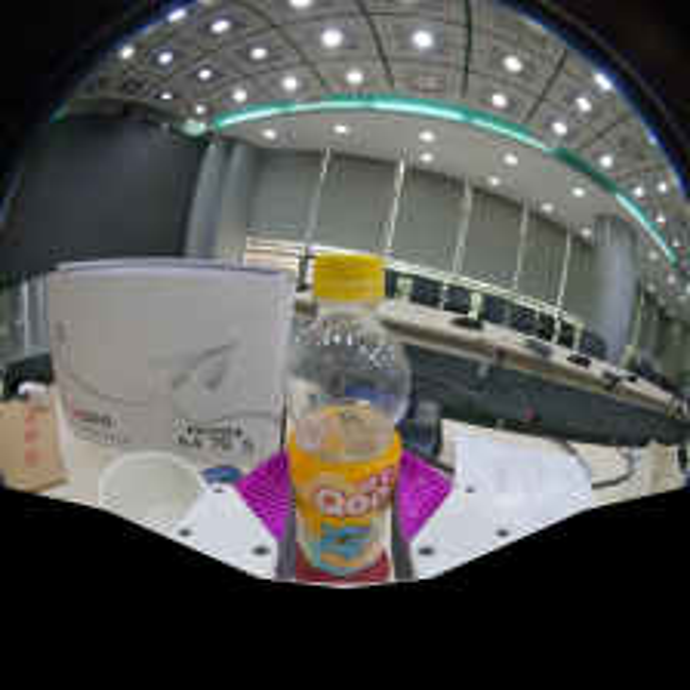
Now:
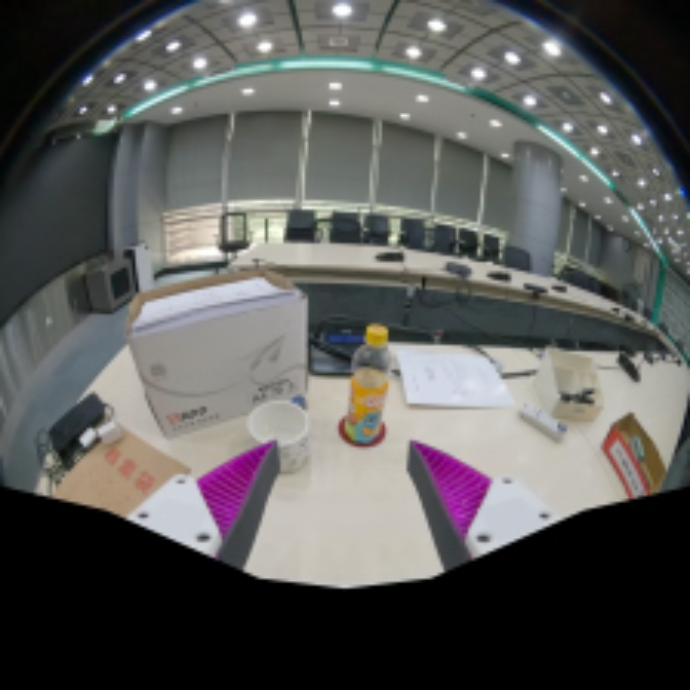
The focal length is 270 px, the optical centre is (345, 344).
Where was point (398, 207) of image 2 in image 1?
[482, 282]
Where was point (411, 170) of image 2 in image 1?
[497, 243]
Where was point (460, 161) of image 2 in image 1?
[545, 238]
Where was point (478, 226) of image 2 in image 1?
[558, 311]
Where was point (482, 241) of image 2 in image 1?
[558, 328]
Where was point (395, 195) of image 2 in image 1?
[480, 268]
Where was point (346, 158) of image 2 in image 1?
[435, 221]
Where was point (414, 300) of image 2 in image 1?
[485, 380]
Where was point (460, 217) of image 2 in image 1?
[540, 299]
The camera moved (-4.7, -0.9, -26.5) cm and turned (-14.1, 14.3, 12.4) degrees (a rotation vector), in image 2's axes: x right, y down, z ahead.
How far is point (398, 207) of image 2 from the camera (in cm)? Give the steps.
Same point in image 1: (482, 282)
Lens distortion: too large to triangulate
Estimated depth ~ 485.6 cm
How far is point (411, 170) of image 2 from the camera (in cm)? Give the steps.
Same point in image 1: (497, 243)
Lens distortion: too large to triangulate
Estimated depth ~ 449.4 cm
